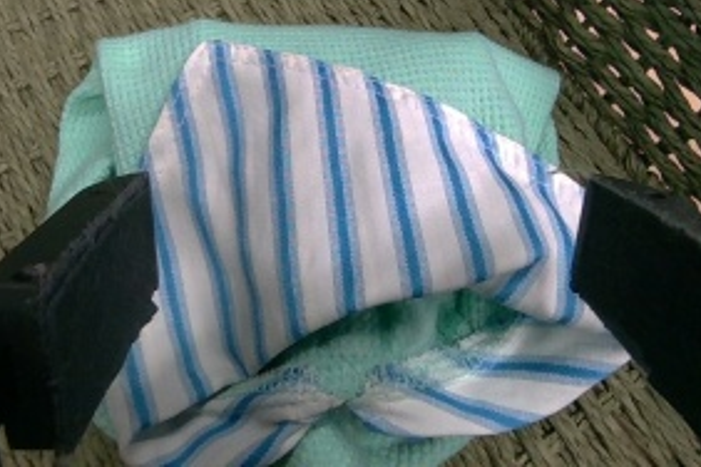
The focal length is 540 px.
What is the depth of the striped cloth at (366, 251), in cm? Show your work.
Actual span ≈ 8.8 cm
Edges: (366, 78), (366, 423)
Apparent span = 423 - 78 = 345 px
Distance = focal length × actual span / apparent span = 540 × 8.8 / 345 = 13.8 cm
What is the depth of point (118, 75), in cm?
15.3
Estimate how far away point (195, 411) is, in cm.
13.7
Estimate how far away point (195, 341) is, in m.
0.135
